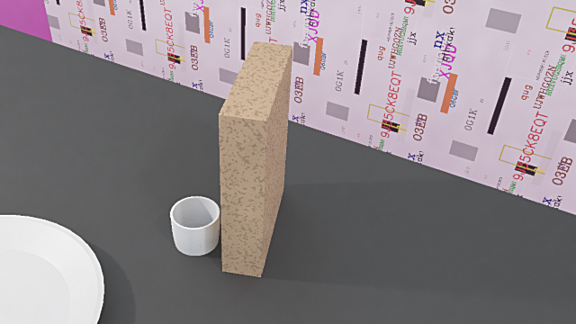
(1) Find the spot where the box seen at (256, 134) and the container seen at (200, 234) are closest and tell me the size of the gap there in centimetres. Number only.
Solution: 1
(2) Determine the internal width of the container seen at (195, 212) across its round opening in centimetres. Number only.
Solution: 4
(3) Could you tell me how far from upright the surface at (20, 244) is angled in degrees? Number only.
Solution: 59
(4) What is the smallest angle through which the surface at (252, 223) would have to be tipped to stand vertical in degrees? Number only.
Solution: 0
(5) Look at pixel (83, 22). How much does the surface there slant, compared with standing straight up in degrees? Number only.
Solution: 0
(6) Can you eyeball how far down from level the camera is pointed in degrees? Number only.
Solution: 37
